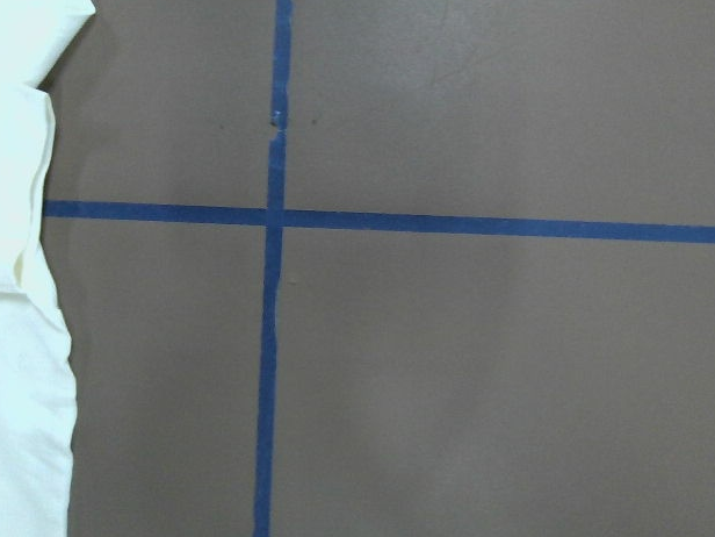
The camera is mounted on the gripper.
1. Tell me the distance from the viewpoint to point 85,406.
31.5 centimetres
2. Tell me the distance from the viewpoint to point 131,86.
31.6 centimetres
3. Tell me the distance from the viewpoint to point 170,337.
31.5 centimetres
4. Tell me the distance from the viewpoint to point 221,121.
31.5 centimetres
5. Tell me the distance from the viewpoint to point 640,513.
31.1 centimetres
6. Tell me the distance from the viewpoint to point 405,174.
31.3 centimetres
